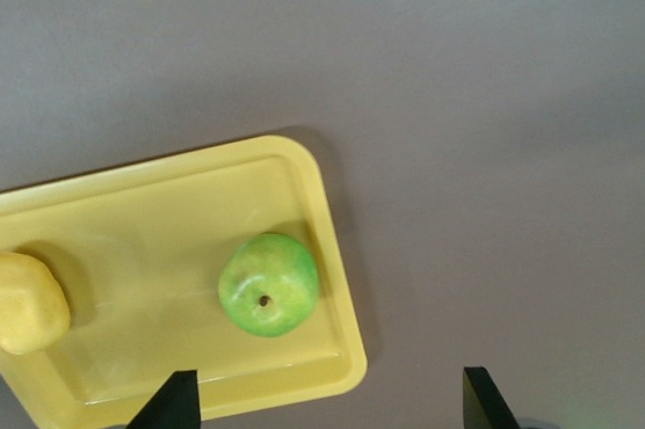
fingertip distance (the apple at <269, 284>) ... 0.187 m
